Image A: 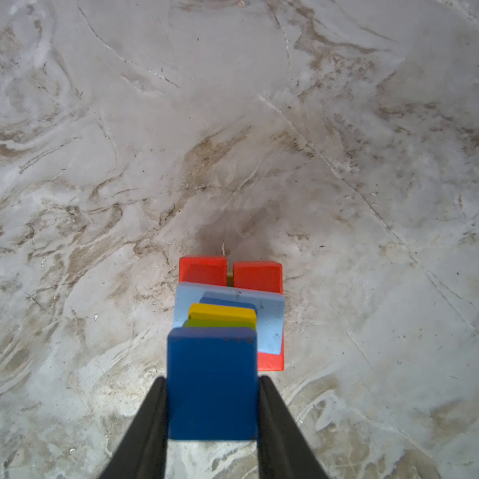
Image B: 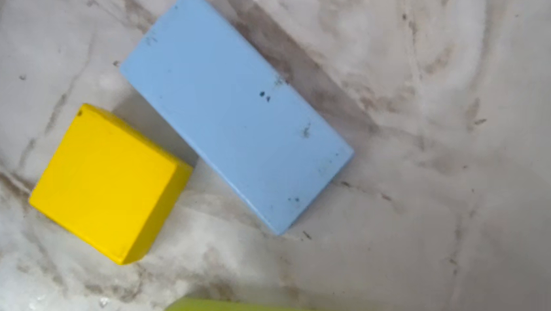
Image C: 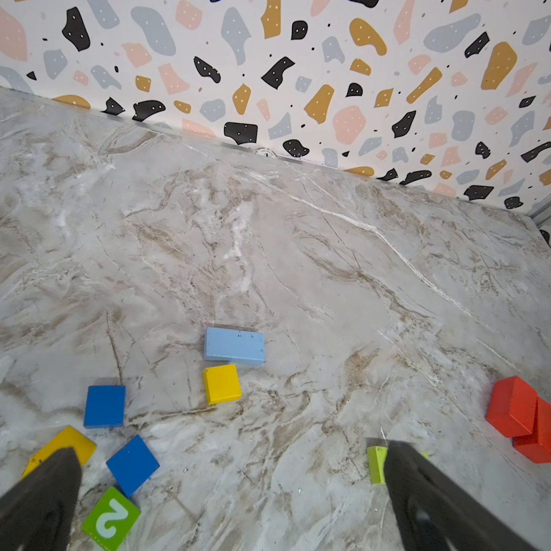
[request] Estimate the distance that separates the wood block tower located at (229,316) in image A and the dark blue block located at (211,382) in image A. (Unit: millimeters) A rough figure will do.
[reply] around 37 millimetres
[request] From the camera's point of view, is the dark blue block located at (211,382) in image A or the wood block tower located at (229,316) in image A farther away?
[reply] the wood block tower
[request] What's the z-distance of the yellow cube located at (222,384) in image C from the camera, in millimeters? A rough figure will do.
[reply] around 293 millimetres
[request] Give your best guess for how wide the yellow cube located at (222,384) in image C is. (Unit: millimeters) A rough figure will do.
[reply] around 33 millimetres
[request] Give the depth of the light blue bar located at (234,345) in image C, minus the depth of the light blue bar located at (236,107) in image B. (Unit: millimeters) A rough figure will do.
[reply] 199 millimetres
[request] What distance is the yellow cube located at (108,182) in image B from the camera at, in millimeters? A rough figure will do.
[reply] around 117 millimetres
